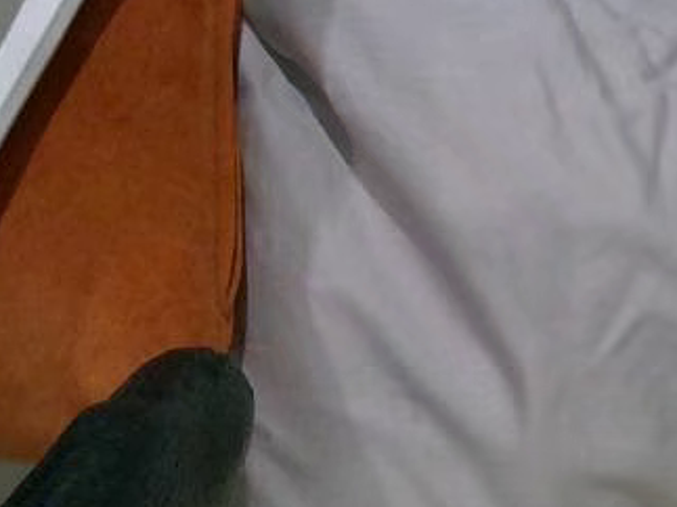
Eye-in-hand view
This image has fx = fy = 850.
Q: What's the length of the vector from the surface at (256, 189) to the crumpled sheet @ (615, 208)? [millimetres] No need to be exact.
A: 116 millimeters
Q: When you look at this photo, can you tell me which of the two, the surface at (143, 413) or the crumpled sheet @ (615, 208), is positioned farther away from the camera that took it?
A: The crumpled sheet @ (615, 208)
Q: What's the z-distance of the surface at (550, 99) from the camera? [millimetres] No need to be exact.
A: 268 millimeters
Q: What distance separates the surface at (256, 189) from the camera? [millimetres] No need to be exact.
A: 288 millimeters
Q: How far are the surface at (409, 461) and the surface at (504, 271) from each other? [millimetres] No need to be exact.
A: 74 millimeters
Q: Find the depth of the surface at (386, 233). [millimetres] No need to be exact.
A: 278 millimeters
Q: Find the depth of the surface at (409, 461). [millimetres] No need to be exact.
A: 282 millimeters
